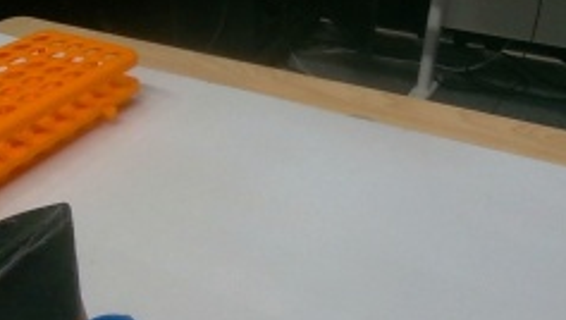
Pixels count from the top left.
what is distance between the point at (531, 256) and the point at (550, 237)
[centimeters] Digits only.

2.6

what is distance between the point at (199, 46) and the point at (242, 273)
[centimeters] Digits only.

155.9

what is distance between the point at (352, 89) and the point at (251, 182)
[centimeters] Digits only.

21.6

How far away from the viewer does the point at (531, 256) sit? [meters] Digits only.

0.320

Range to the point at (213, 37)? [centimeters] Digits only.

175.1

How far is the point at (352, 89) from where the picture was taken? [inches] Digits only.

21.9

